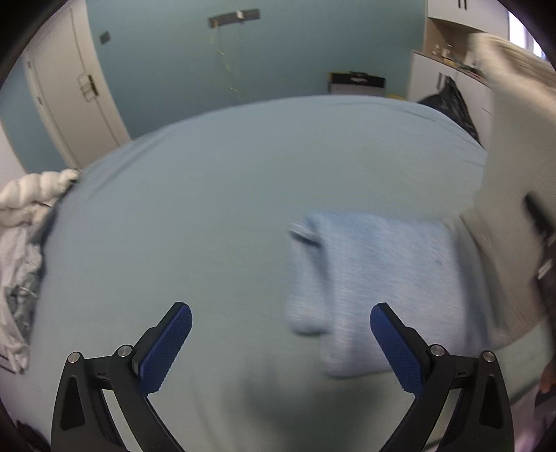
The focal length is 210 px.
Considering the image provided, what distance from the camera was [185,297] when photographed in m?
0.175

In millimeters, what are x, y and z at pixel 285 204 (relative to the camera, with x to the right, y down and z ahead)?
(4, -38, 229)

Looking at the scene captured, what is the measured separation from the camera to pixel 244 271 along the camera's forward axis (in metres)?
0.186

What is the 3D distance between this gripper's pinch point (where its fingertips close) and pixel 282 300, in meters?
0.042

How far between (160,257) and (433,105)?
1.352 metres

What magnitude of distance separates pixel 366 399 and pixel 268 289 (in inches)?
4.84

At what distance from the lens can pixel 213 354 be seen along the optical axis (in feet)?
0.480

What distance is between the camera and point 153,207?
25.8 cm

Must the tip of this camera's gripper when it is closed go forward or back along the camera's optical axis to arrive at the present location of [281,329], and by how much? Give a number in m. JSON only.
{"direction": "forward", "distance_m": 0.027}

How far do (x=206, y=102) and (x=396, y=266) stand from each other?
1.526m

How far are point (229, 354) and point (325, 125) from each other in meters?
0.365

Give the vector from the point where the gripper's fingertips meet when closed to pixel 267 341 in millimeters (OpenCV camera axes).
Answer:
(-11, 44, 21)

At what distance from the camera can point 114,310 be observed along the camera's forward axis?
177mm

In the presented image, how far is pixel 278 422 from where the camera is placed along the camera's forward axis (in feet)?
0.373

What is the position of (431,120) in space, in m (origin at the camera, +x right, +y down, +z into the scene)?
(0.380, -0.303, 0.379)

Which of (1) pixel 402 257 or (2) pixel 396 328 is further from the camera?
(1) pixel 402 257

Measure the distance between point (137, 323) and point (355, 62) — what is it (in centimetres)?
173.5

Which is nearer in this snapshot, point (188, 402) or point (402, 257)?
point (188, 402)

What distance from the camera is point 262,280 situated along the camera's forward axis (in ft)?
0.594

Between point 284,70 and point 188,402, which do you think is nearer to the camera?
point 188,402

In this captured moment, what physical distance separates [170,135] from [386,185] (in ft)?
1.470

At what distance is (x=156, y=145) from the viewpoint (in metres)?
0.384

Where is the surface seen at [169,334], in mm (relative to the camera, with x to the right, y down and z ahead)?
(-48, 40, 77)

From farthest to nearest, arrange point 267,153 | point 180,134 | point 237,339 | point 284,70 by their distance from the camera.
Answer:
point 284,70, point 180,134, point 267,153, point 237,339

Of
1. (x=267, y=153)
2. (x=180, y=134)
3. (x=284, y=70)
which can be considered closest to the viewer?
(x=267, y=153)

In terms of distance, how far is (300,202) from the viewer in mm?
229

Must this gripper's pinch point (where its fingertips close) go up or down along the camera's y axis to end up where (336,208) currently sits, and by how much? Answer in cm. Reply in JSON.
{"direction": "up", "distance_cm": 6.8}
